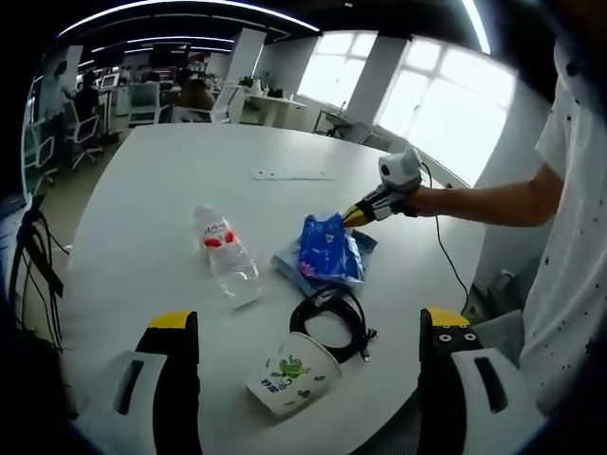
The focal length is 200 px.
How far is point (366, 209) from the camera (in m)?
0.38
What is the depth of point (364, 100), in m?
2.69
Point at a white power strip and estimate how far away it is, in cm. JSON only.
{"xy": [292, 174], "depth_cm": 59.8}
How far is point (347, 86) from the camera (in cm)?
297.7
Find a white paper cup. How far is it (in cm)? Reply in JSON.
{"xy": [292, 374], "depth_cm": 14.4}
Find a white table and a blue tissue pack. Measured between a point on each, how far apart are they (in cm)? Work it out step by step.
White table: at (152, 180), depth ≈ 36.2 cm
Blue tissue pack: at (328, 248), depth ≈ 33.5 cm
Offset in the image plane ≈ 43.5 cm
Depth offset = 36.2 - 33.5 = 2.7 cm
Total distance = √(offset in the image plane² + depth offset²) = √(43.5² + 2.7²) = 43.6 cm
